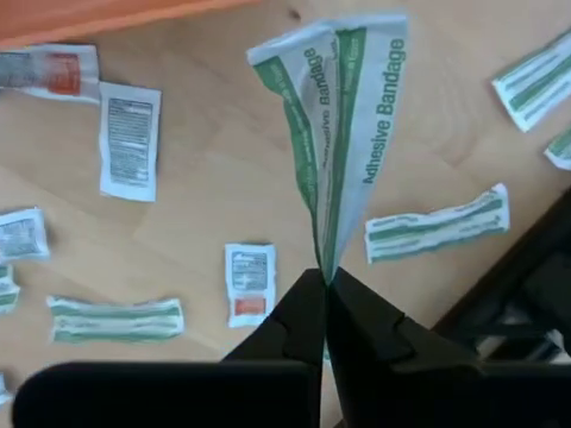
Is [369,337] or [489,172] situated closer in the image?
[369,337]

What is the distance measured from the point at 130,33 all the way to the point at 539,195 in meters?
0.24

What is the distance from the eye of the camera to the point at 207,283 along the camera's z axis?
0.781ft

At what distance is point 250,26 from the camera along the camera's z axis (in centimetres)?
18.9

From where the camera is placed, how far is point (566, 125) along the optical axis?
21.5 cm

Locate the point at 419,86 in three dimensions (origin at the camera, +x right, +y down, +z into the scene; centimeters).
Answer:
(7.1, -6.8, 20.4)

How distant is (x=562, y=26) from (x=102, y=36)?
0.757 feet

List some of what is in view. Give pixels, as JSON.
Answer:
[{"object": "green-white adhesive bandage strip", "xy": [344, 119]}]

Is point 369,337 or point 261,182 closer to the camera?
point 369,337

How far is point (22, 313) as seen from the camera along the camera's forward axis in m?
0.24

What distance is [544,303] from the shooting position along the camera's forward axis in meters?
0.20

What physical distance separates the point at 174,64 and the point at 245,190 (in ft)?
0.24

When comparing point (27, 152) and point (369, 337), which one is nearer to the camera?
point (369, 337)

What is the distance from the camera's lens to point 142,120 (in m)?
0.20

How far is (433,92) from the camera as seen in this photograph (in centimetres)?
20.5

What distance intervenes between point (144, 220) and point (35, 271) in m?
0.08

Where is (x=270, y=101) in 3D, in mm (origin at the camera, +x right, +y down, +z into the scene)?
(-8, -59, 201)

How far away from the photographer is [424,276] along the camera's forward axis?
24.5 centimetres
